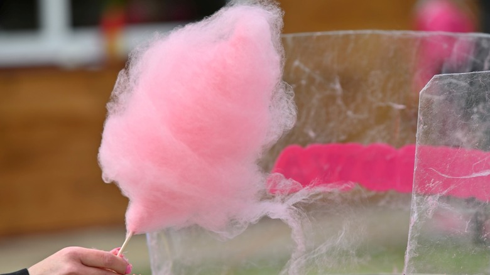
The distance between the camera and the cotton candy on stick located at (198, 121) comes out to 1.39 meters.
